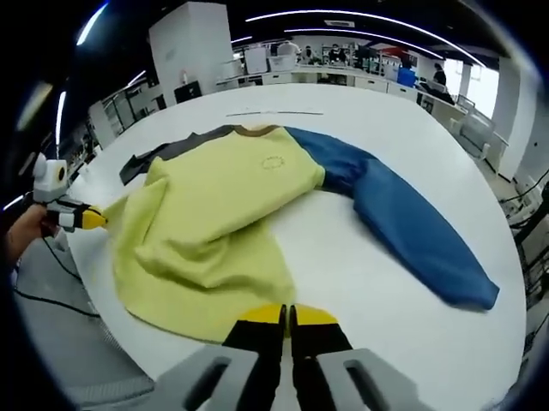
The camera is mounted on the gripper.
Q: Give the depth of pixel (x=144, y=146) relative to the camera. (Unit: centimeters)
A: 46 centimeters
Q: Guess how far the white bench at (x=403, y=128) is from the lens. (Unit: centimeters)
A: 35 centimeters
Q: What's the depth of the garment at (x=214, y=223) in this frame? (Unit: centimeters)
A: 16 centimeters
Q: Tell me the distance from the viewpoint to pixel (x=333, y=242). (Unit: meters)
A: 0.17 meters
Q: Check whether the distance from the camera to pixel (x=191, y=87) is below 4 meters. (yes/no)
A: Yes
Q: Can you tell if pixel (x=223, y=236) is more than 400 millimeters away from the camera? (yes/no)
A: No
